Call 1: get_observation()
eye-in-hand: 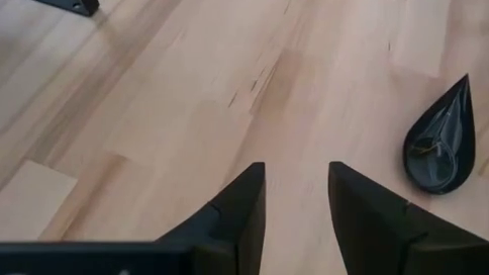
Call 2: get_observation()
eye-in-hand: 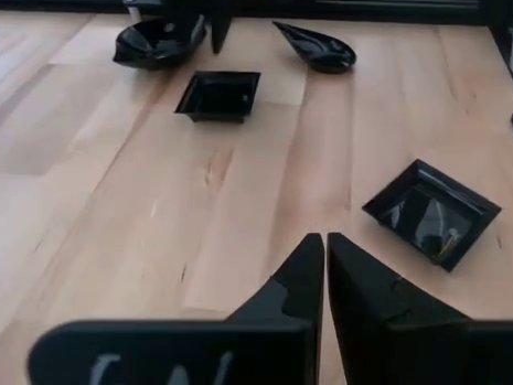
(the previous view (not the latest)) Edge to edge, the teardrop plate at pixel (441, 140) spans 1.9in.
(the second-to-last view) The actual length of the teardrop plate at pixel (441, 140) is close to 2.8in.
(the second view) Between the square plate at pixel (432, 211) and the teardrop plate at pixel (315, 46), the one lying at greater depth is the teardrop plate.
